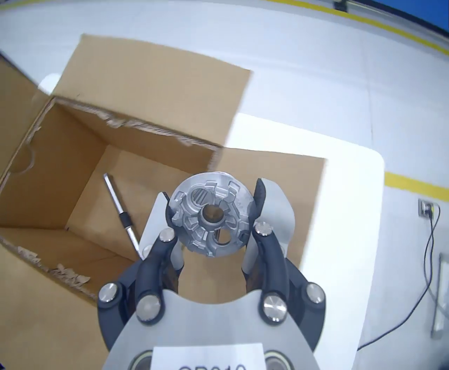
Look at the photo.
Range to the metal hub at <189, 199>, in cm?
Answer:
11.3cm
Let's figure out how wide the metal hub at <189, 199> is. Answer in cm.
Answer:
5.1cm
